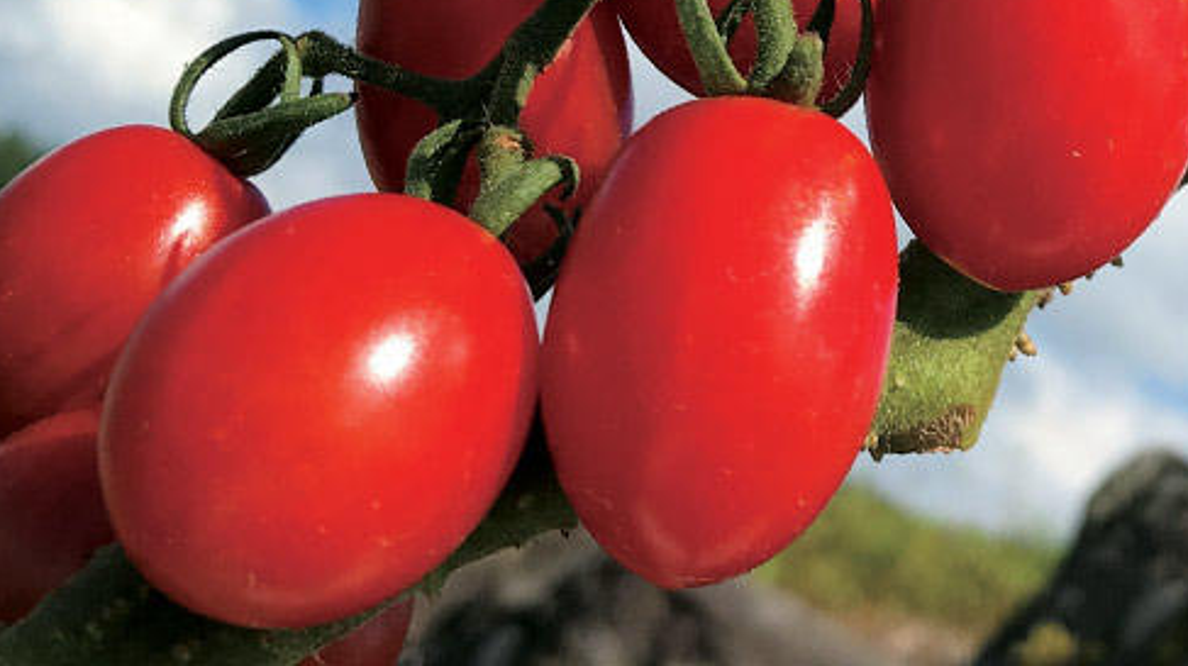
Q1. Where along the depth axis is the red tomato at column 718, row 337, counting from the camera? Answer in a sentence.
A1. Looking through the camera, the red tomato at column 718, row 337 is about 21.2 centimetres away.

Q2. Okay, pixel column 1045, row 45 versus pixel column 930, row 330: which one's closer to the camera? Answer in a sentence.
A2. Comparing how far pixel column 1045, row 45 and pixel column 930, row 330 are from the camera, the nearer is pixel column 1045, row 45.

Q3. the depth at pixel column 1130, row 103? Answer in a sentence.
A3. In camera coordinates, pixel column 1130, row 103 has a depth of 22.2 centimetres.

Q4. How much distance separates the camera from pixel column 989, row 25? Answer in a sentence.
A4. The camera is separated from pixel column 989, row 25 by 22.2 centimetres.

